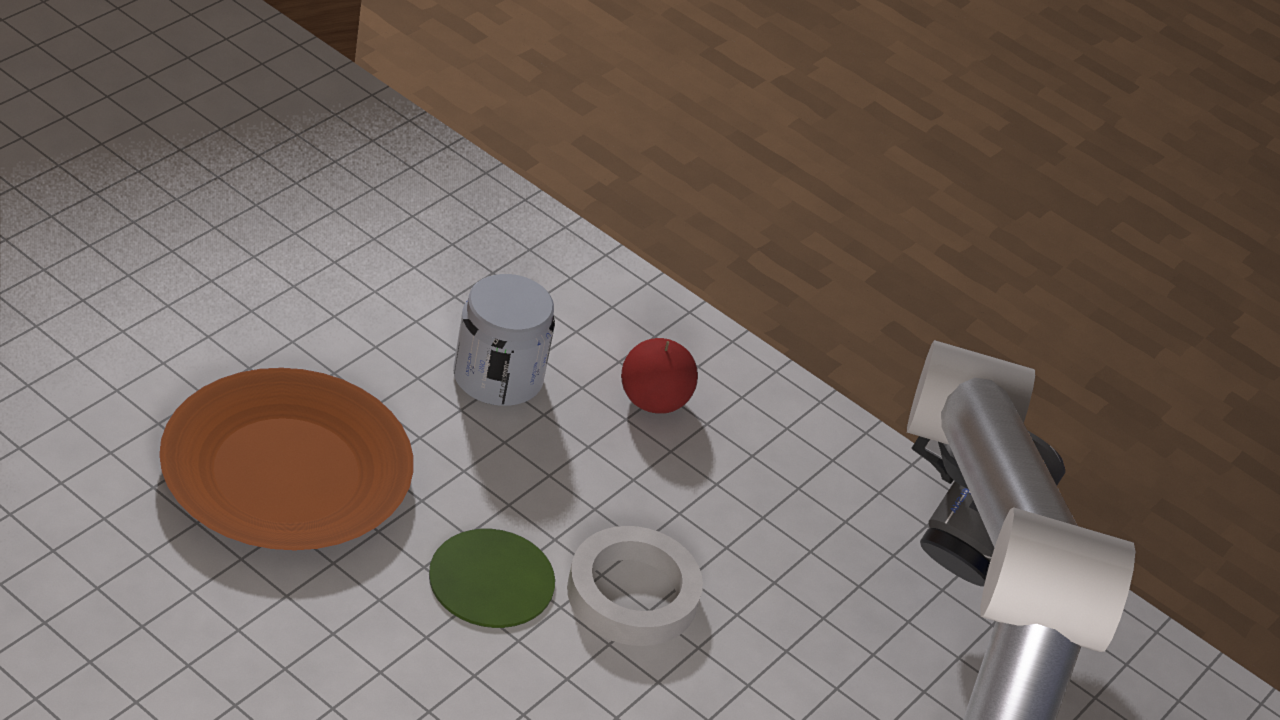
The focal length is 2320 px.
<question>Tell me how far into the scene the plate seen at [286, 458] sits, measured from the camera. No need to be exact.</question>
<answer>The distance from the camera to the plate seen at [286, 458] comes out to 2.0 metres.</answer>
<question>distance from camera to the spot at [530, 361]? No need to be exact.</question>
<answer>The spot at [530, 361] lies at roughly 2.0 metres from the camera.</answer>
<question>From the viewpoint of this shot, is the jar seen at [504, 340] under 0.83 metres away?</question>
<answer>no</answer>
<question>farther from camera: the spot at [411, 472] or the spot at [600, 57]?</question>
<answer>Comparing the spot at [411, 472] with the spot at [600, 57], the object at greater depth is the spot at [600, 57].</answer>
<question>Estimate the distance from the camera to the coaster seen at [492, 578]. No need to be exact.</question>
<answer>The camera sees the coaster seen at [492, 578] at a depth of 1.9 metres.</answer>
